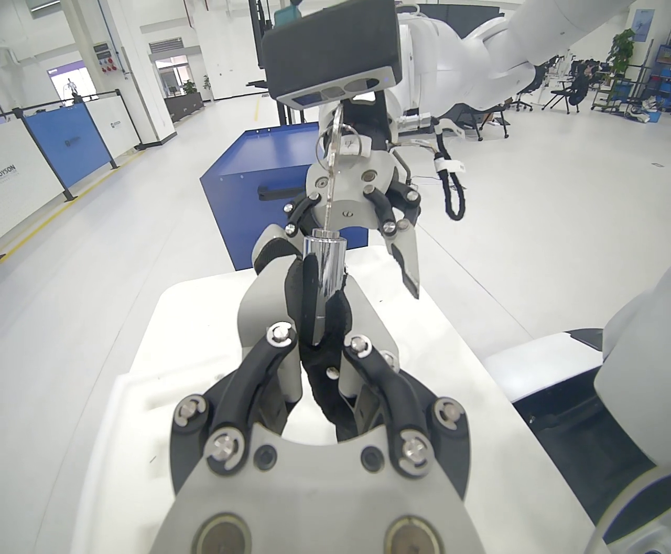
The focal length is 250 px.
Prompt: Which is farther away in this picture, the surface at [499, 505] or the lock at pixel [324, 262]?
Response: Between the surface at [499, 505] and the lock at pixel [324, 262], the greater distance from the camera belongs to the surface at [499, 505].

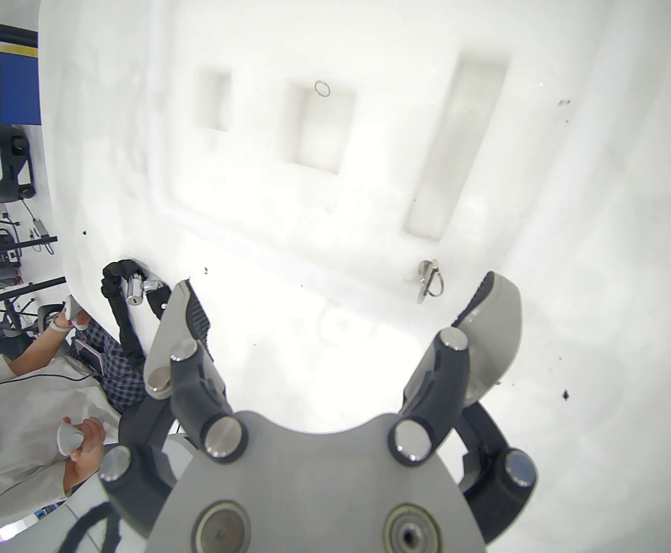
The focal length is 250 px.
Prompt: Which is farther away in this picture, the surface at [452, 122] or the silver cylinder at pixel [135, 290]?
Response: Between the surface at [452, 122] and the silver cylinder at pixel [135, 290], the greater distance from the camera belongs to the silver cylinder at pixel [135, 290].

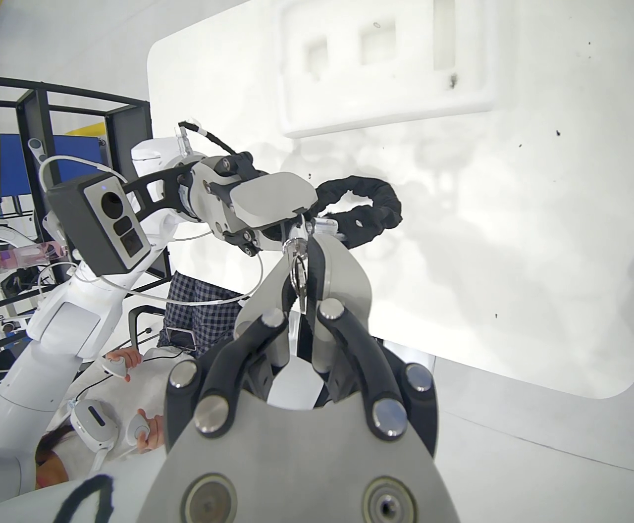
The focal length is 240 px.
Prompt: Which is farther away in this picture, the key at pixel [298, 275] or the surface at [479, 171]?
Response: Between the key at pixel [298, 275] and the surface at [479, 171], the greater distance from the camera belongs to the surface at [479, 171].

